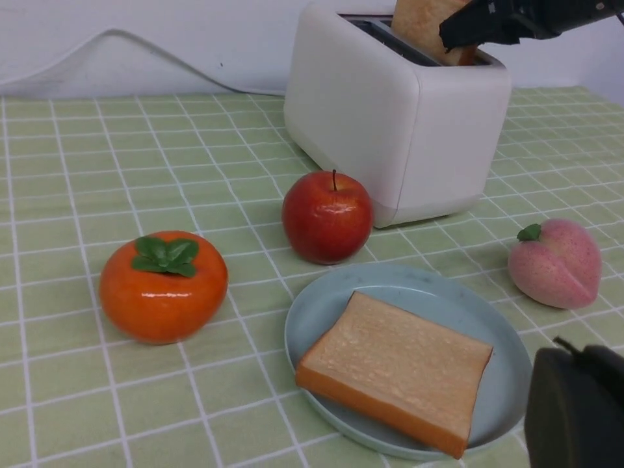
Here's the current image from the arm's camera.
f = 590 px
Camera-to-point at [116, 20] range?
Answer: 68.9 centimeters
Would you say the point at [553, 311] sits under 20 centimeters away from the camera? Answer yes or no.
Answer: No
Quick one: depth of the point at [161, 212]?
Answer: 53.7 centimeters
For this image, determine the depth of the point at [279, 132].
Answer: 71.4 centimeters
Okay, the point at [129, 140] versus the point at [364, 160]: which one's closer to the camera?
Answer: The point at [364, 160]
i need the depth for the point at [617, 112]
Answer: 102.6 centimeters
